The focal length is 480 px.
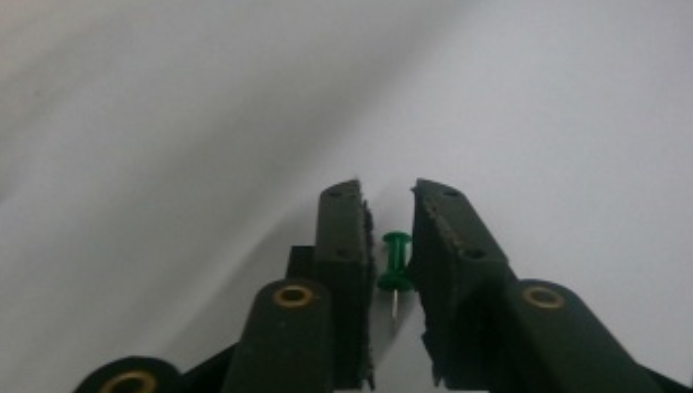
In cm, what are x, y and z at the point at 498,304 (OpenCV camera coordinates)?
(2.3, 1.6, 7.2)

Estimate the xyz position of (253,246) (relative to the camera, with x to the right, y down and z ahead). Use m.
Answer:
(-0.023, 0.012, 0.118)

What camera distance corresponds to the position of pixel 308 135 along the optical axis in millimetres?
133

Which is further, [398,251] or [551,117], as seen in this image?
[551,117]

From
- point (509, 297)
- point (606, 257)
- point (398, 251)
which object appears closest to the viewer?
point (509, 297)

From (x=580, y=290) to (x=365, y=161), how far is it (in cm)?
6.4

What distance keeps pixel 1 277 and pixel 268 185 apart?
2.59 inches

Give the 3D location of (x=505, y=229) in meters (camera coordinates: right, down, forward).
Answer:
(0.042, 0.009, 0.125)

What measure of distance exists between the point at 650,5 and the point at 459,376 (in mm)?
157

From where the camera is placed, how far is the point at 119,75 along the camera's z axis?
0.136 m

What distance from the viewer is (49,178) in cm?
12.2

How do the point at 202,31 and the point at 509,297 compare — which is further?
the point at 202,31

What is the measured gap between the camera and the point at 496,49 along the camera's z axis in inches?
5.94

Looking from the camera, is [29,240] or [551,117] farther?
[551,117]

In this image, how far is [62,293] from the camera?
4.34 inches

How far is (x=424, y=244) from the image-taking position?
0.089 metres

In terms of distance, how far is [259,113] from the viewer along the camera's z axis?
0.134 m

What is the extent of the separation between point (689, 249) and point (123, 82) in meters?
0.163

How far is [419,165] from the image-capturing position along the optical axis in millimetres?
131

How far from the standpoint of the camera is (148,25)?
14.4cm

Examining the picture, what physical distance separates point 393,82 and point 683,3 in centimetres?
11.3

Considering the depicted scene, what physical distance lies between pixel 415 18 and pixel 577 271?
91 mm

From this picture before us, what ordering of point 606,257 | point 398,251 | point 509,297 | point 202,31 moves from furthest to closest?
point 202,31 > point 606,257 > point 398,251 > point 509,297
